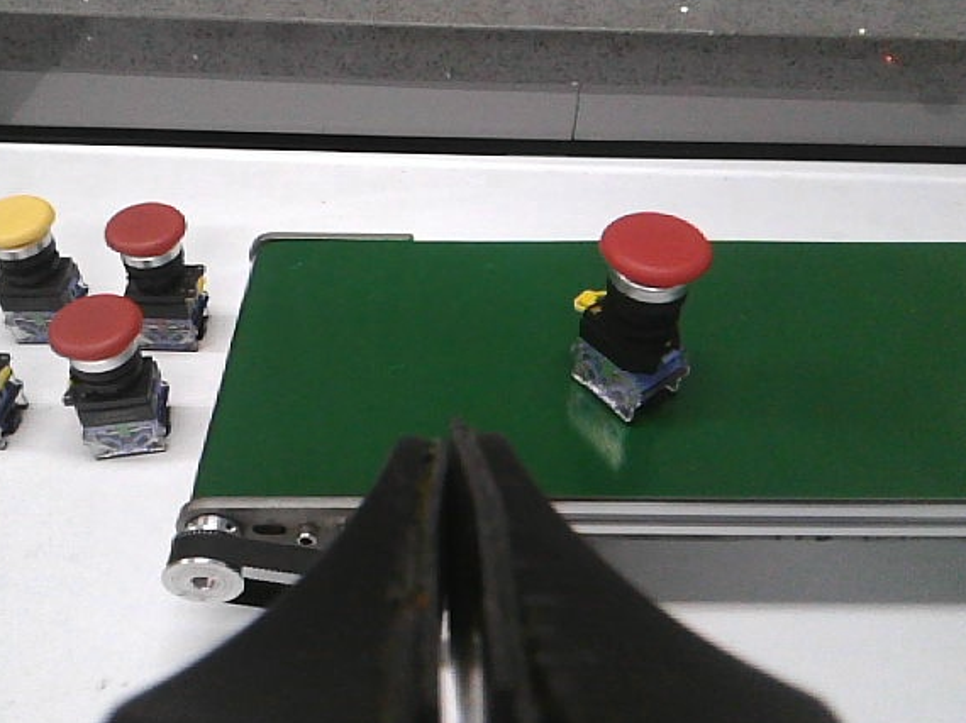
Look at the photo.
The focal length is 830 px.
If the red button located at (658, 251) and the yellow button located at (11, 222) exchange spots in this image, where does the yellow button located at (11, 222) sit relative to the red button located at (658, 251), right or left? Answer: right
If the column index for the red button located at (658, 251) were accidentally copied from the yellow button located at (11, 222), would it be too small or too large, with columns numbered left to right? Answer: too small
